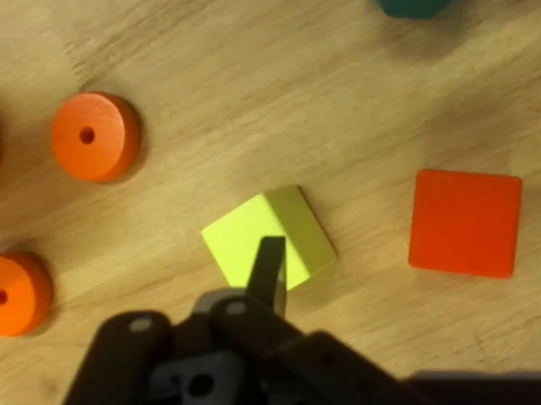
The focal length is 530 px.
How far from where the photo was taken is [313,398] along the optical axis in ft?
0.279

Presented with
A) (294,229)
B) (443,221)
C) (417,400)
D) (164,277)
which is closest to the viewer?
(417,400)

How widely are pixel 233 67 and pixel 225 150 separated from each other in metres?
0.033

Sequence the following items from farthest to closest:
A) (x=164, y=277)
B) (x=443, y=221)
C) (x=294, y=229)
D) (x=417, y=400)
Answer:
(x=164, y=277) → (x=294, y=229) → (x=443, y=221) → (x=417, y=400)

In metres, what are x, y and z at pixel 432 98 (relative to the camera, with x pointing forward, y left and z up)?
(0.192, -0.060, 0.039)

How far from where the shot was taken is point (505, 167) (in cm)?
18.6

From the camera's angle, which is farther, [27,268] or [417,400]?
[27,268]

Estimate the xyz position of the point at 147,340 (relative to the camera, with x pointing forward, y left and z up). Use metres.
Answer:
(0.106, 0.023, -0.026)

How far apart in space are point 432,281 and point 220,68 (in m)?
0.119

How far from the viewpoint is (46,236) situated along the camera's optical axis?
0.250 m

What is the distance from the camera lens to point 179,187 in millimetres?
228

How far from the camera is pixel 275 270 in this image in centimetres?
13.5

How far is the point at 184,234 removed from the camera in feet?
0.749

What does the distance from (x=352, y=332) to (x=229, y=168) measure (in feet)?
0.269

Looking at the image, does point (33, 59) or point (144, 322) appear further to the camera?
point (33, 59)

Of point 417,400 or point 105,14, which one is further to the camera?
point 105,14

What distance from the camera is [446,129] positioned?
0.191 meters

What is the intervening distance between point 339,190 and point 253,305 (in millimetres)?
97

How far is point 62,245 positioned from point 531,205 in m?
0.197

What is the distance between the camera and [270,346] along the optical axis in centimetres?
10.1

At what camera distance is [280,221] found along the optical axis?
0.185 meters

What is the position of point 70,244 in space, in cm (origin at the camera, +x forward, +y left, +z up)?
(24.6, 8.7, -1.8)

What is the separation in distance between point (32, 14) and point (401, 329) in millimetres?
207
